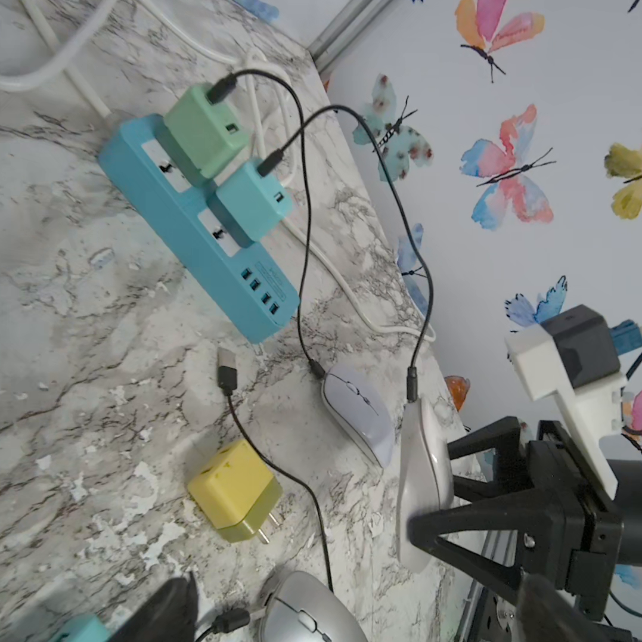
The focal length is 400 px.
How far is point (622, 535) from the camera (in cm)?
19.7
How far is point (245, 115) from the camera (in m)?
0.417
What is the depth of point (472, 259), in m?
0.636
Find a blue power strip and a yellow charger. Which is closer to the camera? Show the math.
Blue power strip: at (239, 274), depth ≈ 29.5 cm
Yellow charger: at (235, 490), depth ≈ 23.9 cm
Depths: 23.9 < 29.5
Closer: yellow charger
